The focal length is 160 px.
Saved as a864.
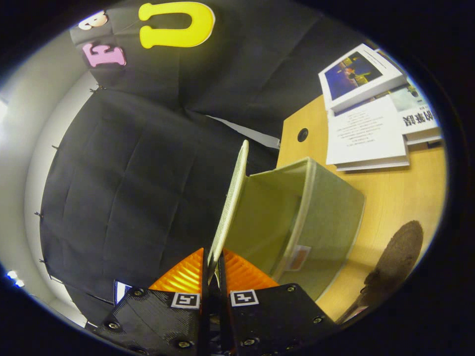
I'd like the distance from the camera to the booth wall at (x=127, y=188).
0.782 m
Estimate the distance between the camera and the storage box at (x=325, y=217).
0.188 m
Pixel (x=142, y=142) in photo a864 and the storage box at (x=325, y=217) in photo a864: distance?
0.987 m
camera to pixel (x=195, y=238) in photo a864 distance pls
0.856 m
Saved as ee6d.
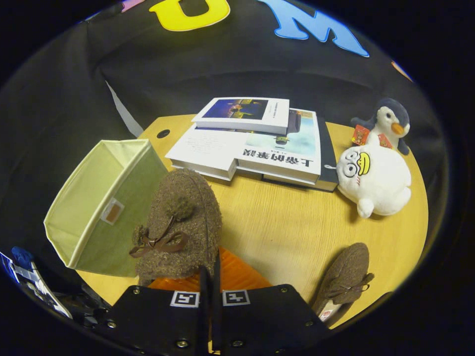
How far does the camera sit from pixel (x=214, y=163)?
0.313 m
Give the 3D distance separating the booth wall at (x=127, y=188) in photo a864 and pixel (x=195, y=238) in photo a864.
0.524 m
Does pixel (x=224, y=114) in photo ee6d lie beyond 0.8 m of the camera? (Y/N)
N
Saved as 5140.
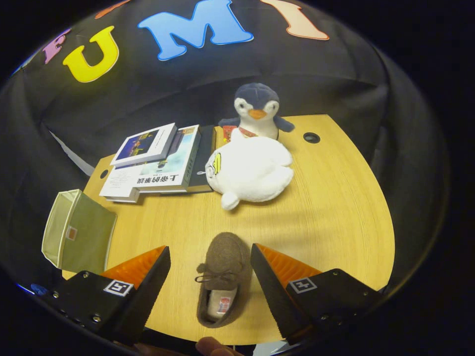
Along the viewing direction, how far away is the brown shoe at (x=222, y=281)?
0.214 m
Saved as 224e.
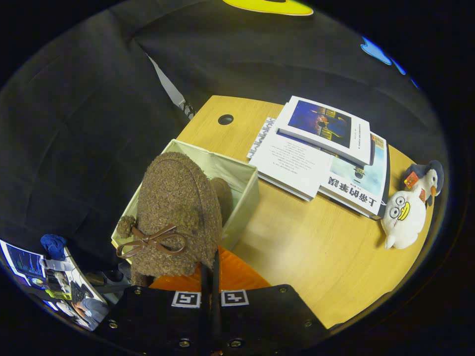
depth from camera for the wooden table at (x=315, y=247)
0.319 m
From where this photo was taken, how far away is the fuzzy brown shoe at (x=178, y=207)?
0.113 m
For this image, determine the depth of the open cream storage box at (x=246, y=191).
0.234 m
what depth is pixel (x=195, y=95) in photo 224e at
0.763 m
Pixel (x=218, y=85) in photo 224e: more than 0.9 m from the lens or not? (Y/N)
N
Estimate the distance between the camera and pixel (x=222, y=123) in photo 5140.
0.396 m
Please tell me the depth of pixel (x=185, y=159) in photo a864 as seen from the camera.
0.892 m
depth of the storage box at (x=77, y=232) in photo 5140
0.238 m
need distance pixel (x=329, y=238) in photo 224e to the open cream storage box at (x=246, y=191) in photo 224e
0.269 m
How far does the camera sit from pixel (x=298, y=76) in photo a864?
0.446 m
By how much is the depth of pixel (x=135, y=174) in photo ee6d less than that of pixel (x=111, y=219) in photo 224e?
0.549 m
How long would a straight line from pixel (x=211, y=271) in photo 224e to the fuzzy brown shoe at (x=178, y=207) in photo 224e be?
0.060 m
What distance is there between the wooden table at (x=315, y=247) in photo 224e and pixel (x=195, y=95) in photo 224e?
0.924 m
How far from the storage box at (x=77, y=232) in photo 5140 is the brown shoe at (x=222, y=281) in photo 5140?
0.386 m
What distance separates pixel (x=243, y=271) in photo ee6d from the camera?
0.093 m
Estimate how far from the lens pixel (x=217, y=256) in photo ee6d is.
0.108 m
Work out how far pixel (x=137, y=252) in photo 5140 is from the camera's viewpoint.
0.327 m
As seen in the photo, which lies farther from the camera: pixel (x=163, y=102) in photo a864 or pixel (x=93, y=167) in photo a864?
Pixel (x=163, y=102) in photo a864
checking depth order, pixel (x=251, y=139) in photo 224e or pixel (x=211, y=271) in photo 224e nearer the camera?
Pixel (x=211, y=271) in photo 224e
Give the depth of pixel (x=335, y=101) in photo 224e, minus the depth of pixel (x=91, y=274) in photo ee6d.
0.208 m
